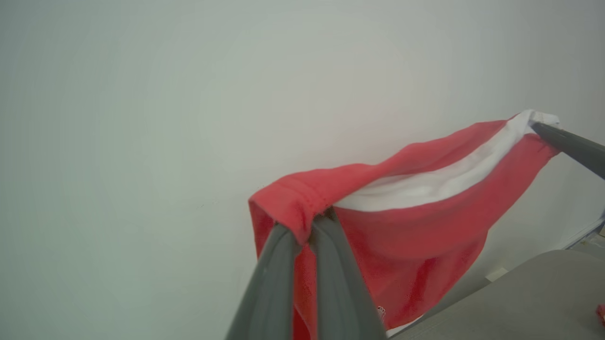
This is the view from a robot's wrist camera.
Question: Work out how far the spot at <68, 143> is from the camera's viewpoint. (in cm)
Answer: 25.7

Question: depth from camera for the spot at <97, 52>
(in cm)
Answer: 24.1

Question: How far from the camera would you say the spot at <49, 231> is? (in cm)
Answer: 26.9

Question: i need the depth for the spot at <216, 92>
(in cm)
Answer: 29.1

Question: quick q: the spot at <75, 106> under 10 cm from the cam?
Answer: no

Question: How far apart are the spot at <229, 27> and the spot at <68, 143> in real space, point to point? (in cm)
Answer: 23.7

